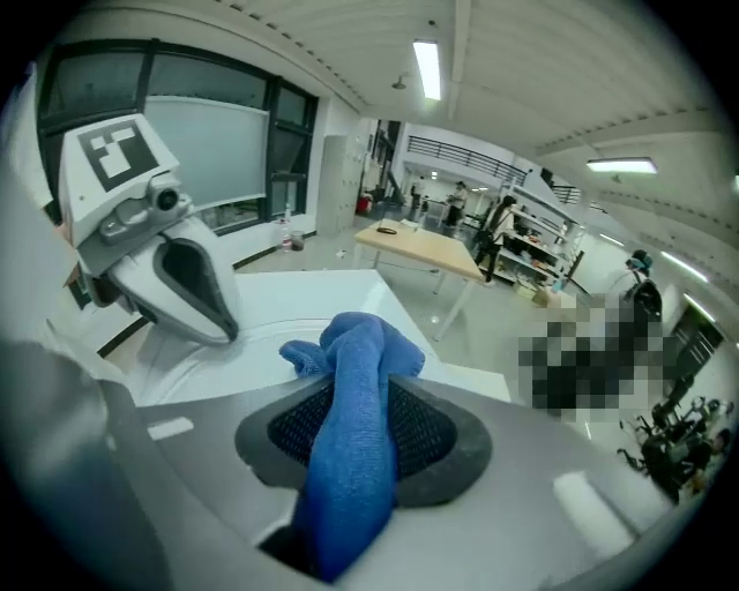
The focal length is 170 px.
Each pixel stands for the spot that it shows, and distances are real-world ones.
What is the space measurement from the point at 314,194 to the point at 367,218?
174.3 centimetres

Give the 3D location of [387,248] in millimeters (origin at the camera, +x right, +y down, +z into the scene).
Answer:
(142, -306, 1262)

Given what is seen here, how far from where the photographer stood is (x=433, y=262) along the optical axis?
3.903 ft

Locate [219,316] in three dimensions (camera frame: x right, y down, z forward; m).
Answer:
(-0.111, 0.020, 0.105)

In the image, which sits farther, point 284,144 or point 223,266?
point 284,144

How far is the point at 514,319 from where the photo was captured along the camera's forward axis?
6.897 feet

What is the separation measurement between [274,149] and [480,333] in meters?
3.564

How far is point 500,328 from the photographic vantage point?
6.160 feet

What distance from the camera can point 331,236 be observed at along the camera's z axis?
3.095m

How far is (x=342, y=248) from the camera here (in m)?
2.832

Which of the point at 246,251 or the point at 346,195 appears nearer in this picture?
the point at 246,251

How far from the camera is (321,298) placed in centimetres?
20.4

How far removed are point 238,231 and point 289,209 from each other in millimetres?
907

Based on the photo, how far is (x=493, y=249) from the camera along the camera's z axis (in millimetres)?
2730

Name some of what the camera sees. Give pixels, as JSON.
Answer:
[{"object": "cloth", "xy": [353, 393]}]

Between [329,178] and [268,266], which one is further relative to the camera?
[329,178]

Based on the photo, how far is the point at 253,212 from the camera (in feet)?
7.452

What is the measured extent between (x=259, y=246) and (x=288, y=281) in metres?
2.561
